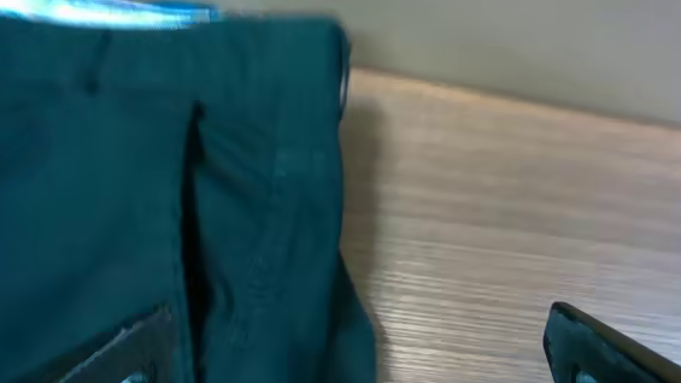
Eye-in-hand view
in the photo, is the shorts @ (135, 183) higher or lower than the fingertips The shorts @ (135, 183) is higher in the photo.
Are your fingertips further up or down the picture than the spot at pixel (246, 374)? The fingertips are further up in the picture.
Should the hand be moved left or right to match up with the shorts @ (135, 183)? Going by the photo, left.
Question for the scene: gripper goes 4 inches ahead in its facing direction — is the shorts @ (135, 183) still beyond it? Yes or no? No.
